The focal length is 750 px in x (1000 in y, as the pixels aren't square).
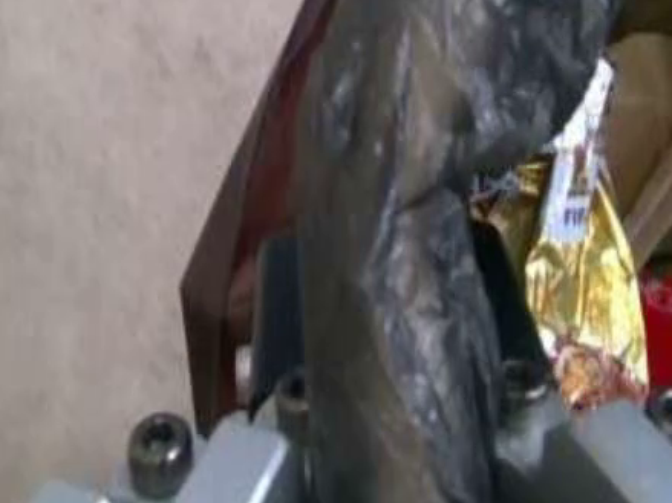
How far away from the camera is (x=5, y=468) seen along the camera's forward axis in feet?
1.405

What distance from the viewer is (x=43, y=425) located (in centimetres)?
44.3

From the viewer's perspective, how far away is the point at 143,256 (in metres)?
0.497

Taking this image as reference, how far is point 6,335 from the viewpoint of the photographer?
1.483ft

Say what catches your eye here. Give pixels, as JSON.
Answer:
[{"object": "trash bin", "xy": [489, 11]}]

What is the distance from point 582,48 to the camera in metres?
0.127

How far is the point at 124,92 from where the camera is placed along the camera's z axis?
53.6cm

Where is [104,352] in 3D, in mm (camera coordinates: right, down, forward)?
(-147, 48, 469)

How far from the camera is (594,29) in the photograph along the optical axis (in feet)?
0.422

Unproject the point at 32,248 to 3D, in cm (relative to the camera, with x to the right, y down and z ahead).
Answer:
(-19.7, -0.2, 47.4)

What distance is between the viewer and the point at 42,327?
461 millimetres
